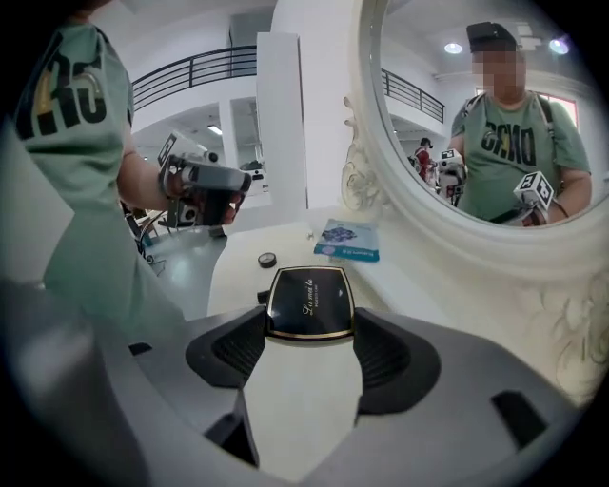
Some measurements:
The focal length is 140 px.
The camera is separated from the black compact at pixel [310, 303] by 9.6 cm.
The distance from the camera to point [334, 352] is 18.3 cm.
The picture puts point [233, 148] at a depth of 232.5 cm.
